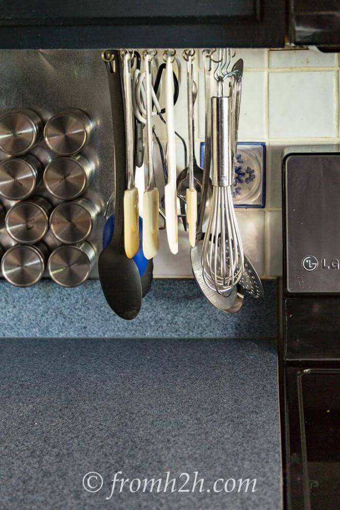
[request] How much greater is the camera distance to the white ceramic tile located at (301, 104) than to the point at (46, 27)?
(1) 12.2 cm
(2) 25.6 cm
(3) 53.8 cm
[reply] (2) 25.6 cm
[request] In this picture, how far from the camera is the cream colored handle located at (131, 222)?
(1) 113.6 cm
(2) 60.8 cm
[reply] (1) 113.6 cm
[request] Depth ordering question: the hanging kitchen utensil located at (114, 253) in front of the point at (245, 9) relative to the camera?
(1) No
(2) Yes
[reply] (1) No
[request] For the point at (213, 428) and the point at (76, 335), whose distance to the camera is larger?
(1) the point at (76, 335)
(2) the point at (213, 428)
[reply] (1) the point at (76, 335)
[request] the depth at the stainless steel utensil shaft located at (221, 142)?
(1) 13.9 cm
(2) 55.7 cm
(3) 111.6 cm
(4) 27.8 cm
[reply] (3) 111.6 cm
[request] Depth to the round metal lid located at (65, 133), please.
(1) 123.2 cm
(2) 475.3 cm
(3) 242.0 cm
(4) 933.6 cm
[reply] (1) 123.2 cm
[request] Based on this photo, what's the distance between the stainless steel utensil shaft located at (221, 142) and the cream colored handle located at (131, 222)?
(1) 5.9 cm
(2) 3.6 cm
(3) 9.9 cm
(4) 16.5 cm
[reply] (4) 16.5 cm
